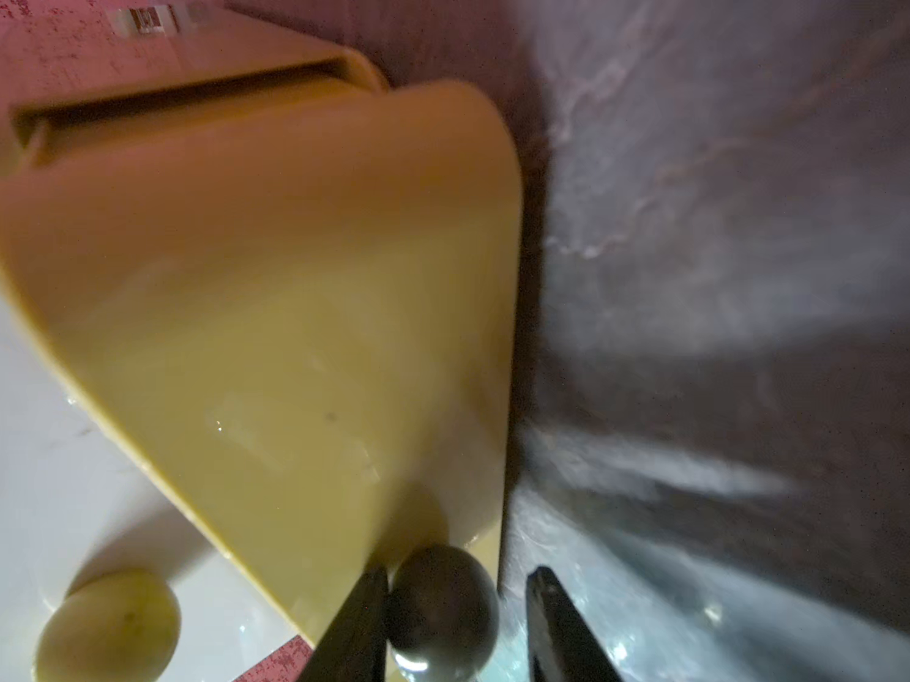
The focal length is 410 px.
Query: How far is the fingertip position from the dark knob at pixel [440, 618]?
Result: 1.0 cm
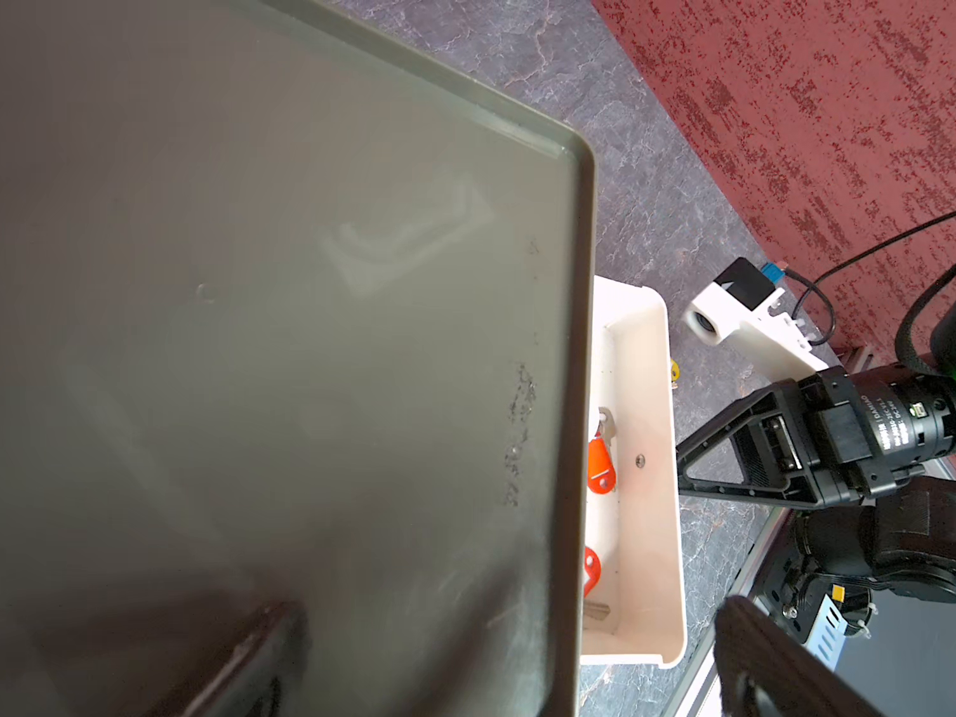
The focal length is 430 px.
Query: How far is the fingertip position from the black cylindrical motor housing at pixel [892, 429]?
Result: 25.2 cm
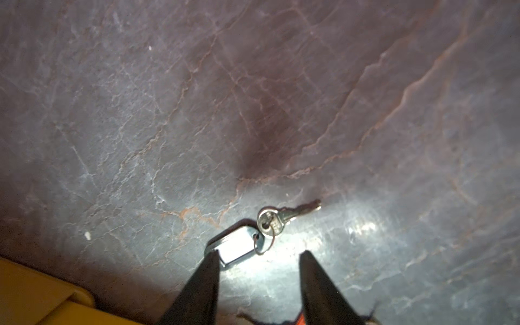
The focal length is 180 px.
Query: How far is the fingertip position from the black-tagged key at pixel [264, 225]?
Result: 2.7 cm
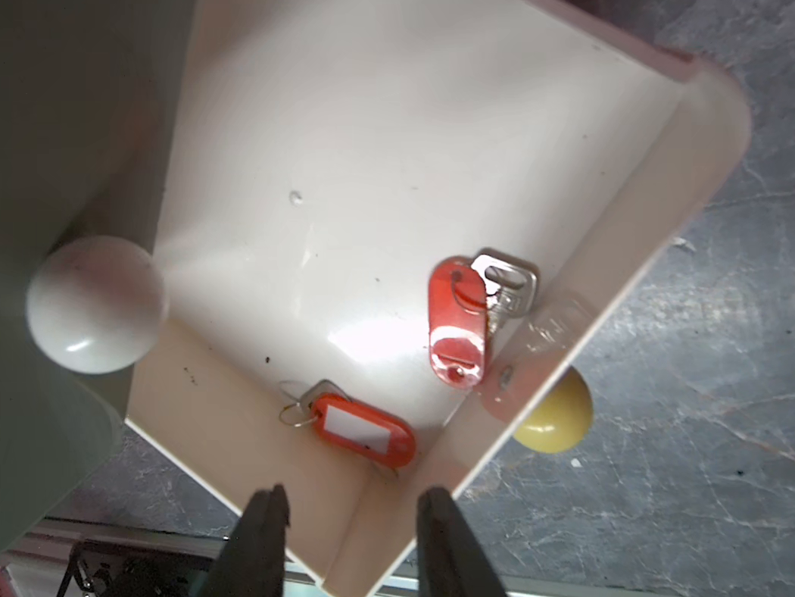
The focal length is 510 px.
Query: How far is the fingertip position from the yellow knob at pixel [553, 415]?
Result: 10.9 cm
